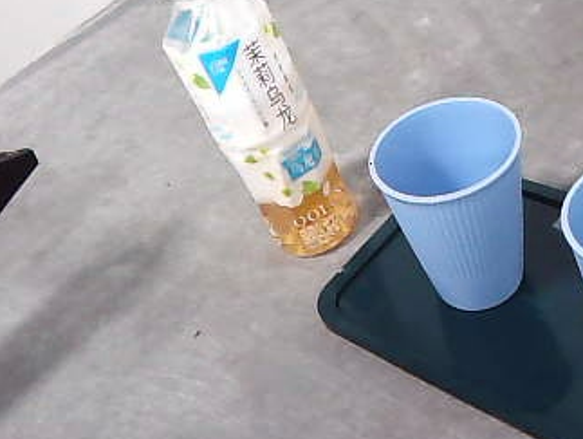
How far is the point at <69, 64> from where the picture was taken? 91.2 cm.
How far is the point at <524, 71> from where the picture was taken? 63.1 cm.
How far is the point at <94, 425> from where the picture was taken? 53.2 cm.
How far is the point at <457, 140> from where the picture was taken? 45.5 cm.
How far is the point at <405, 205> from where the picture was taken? 41.2 cm.
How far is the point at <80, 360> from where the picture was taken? 58.0 cm.
